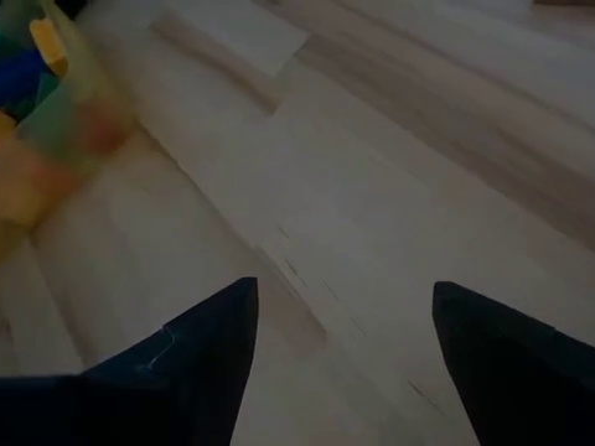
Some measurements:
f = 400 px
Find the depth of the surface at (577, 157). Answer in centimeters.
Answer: 18.4
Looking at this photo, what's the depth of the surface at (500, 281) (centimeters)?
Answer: 18.0
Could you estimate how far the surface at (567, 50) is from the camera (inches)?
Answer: 8.0
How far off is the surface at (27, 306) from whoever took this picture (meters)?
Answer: 0.318
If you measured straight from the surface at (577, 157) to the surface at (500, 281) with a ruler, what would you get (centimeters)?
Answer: 7.0
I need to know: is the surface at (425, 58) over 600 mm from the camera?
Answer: no
